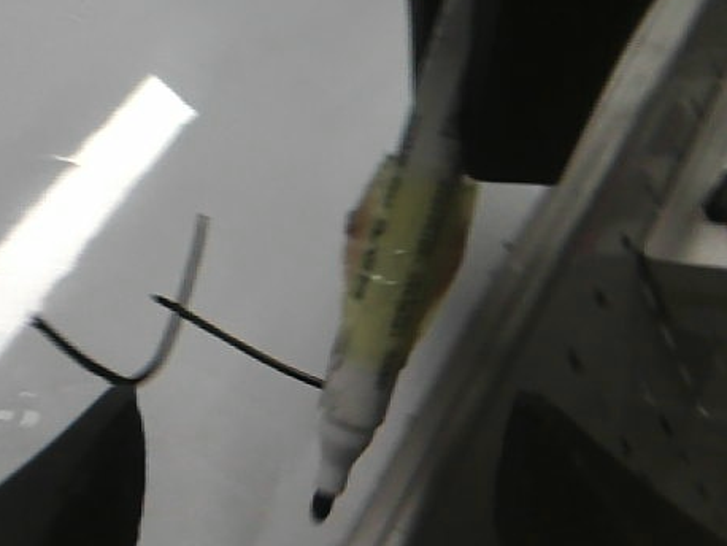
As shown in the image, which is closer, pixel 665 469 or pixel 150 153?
pixel 150 153

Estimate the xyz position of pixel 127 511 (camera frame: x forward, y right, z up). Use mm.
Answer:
(107, -32, -32)

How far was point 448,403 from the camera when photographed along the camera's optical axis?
272mm

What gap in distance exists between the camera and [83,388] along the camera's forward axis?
257 millimetres

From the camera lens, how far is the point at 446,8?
16.8cm

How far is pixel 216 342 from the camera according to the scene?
0.890ft

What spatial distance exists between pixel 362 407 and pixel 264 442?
90 millimetres

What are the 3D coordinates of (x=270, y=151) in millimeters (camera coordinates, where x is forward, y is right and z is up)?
(305, -37, 48)

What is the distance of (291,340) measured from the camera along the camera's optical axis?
276 millimetres

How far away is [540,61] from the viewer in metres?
0.155

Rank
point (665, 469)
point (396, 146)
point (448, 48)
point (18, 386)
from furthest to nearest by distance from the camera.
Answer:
point (665, 469)
point (396, 146)
point (18, 386)
point (448, 48)

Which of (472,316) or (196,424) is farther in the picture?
(472,316)

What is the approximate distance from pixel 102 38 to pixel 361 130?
11.3 centimetres

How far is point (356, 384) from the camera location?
0.593ft

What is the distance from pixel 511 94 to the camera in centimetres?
15.9

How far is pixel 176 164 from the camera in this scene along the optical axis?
296 mm

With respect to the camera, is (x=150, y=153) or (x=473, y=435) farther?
(x=150, y=153)

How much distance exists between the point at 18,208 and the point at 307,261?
106 millimetres

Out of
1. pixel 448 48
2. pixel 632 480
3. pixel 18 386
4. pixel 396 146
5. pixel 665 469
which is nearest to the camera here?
pixel 632 480

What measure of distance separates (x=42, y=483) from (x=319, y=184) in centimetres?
22.7

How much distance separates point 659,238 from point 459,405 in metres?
0.259

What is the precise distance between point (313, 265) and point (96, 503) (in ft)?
0.653

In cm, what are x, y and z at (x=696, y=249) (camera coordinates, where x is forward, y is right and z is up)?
(47.8, 19.7, 1.4)
